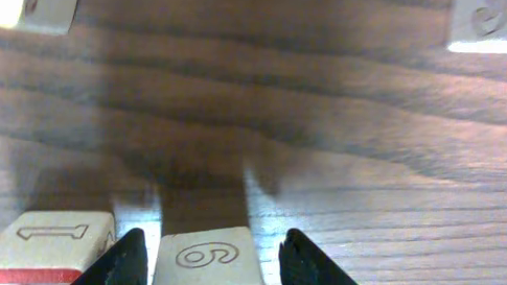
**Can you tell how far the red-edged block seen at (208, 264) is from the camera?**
93 mm

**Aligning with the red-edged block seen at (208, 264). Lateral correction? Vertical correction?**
right by 0 mm, down by 2 mm

